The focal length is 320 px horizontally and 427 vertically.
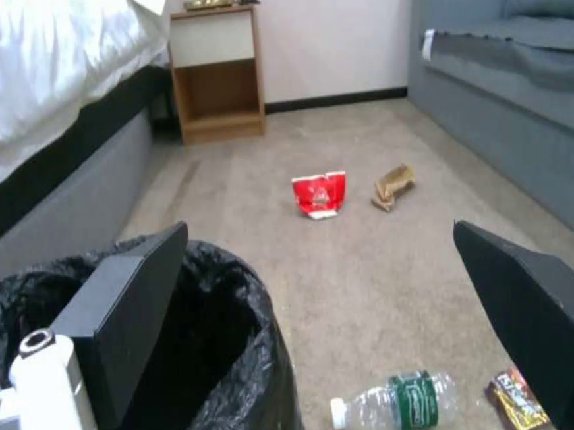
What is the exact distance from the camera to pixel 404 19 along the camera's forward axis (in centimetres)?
173.8

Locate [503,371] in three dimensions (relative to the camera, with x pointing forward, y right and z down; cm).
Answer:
(51.9, 35.6, 19.4)

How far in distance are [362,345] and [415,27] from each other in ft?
4.838

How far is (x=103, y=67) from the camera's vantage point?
911mm

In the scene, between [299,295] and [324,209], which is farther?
[324,209]

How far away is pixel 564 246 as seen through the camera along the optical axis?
742mm

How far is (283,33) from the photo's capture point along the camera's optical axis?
173.9cm

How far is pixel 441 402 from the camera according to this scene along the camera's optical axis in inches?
17.37

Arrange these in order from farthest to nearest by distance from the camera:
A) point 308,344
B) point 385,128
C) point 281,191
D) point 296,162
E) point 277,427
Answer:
point 385,128
point 296,162
point 281,191
point 308,344
point 277,427

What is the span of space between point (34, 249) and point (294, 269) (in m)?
0.555

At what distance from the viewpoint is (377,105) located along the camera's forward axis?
179.6 cm

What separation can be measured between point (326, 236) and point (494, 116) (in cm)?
64.2

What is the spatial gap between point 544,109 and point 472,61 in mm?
355

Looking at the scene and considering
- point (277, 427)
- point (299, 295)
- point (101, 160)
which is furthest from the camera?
point (101, 160)

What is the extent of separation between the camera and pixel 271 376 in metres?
0.215

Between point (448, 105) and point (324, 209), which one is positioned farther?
point (448, 105)

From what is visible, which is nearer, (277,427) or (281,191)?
(277,427)

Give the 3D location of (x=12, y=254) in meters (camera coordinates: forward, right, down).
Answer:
(0.621, -0.526, 0.057)

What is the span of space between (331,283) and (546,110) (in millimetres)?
641

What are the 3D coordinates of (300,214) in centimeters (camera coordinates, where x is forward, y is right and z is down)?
(97.8, 3.9, -0.1)

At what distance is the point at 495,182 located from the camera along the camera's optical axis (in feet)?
3.302

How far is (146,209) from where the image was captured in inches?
42.99
